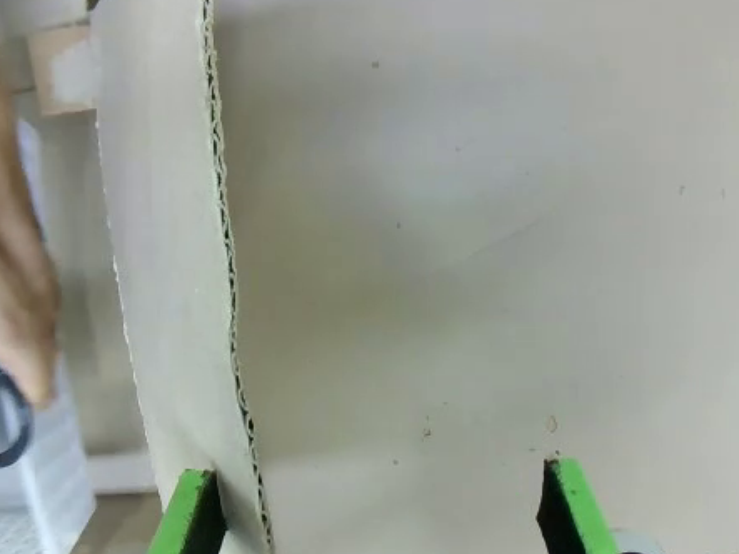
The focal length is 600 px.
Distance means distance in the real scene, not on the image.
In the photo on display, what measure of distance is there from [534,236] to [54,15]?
0.26 metres

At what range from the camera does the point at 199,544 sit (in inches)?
4.56

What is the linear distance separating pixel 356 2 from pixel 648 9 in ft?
0.56

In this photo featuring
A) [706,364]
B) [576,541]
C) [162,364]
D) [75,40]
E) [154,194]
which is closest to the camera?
[576,541]

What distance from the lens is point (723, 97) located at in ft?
1.03

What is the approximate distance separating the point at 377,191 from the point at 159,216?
0.18 m

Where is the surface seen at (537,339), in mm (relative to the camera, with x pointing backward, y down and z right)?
(-332, 35, 96)

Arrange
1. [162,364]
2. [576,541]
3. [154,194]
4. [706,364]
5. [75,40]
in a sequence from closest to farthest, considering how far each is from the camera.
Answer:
[576,541]
[154,194]
[162,364]
[75,40]
[706,364]

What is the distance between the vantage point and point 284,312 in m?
0.32

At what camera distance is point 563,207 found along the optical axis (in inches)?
12.61

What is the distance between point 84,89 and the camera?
19.7 cm

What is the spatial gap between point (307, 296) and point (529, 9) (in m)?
0.20

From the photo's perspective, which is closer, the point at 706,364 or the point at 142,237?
the point at 142,237

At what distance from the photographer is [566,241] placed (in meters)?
0.32

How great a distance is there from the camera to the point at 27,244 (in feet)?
0.64

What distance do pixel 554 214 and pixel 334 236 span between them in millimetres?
121

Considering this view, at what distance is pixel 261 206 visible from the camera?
31.0cm

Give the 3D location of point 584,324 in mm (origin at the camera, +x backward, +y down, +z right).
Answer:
(-332, 26, 124)

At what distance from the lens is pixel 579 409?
341 mm

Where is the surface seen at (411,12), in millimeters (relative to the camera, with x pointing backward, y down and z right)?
(-298, -140, 22)

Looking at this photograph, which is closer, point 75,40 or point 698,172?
point 75,40

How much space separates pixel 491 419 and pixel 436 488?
54mm

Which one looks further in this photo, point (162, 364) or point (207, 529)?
point (162, 364)
